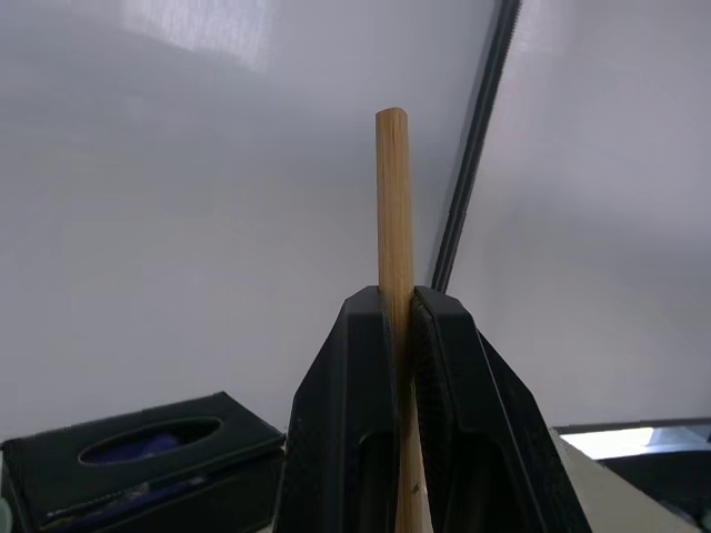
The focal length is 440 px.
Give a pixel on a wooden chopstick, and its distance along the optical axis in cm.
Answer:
(393,189), 10.2 cm

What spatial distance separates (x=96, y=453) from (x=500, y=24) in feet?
2.507

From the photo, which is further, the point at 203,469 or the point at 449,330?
the point at 203,469

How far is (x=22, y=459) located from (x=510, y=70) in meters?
0.799

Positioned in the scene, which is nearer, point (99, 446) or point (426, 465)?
point (426, 465)

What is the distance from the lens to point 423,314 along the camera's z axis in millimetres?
81

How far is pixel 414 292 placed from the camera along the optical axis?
0.096 m

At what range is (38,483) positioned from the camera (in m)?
0.315

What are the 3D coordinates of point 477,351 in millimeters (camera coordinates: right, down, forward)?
(19, 13, 70)

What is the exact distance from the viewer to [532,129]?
766 mm

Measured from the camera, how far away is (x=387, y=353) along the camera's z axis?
7.0 centimetres

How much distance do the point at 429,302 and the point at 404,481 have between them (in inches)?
1.51

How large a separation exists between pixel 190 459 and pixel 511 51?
730 millimetres

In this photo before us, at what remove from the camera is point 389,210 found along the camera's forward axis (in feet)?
0.329

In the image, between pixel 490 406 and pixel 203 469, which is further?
pixel 203 469

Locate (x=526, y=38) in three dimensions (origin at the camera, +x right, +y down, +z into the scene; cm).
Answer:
(27.6, -37.5, 70.8)

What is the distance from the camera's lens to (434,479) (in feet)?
0.221

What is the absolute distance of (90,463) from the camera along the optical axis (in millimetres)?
352
